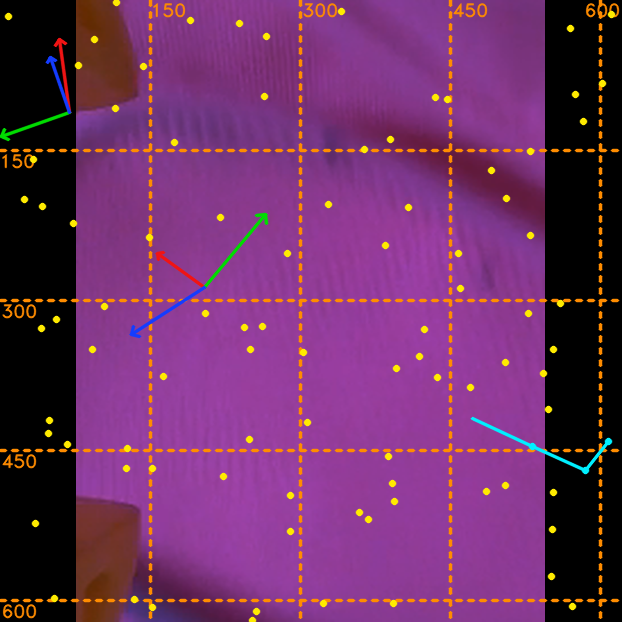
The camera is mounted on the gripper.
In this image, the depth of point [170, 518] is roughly 17 cm.
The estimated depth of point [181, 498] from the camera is 16 cm.
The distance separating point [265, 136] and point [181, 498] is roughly 7 cm.
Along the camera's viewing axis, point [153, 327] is 15 cm out.
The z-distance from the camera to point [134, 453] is 16 cm.
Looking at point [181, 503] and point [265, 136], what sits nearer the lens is point [265, 136].
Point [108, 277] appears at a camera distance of 15 cm.
